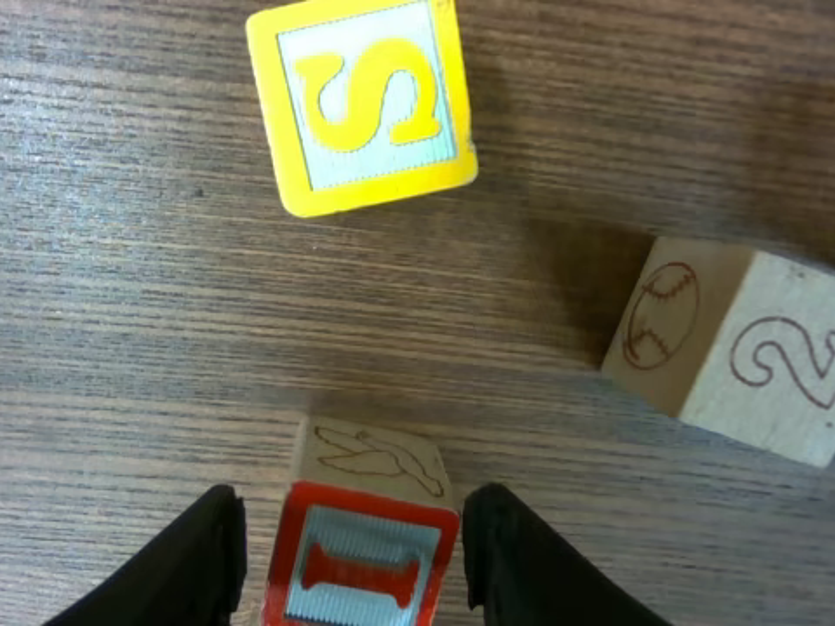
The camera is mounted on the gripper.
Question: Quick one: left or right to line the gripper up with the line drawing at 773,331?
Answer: Right

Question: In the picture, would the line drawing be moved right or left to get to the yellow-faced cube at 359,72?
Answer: Left

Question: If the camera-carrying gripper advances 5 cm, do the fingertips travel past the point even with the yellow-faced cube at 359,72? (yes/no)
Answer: Yes

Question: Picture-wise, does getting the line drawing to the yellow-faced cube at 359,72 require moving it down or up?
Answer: Up

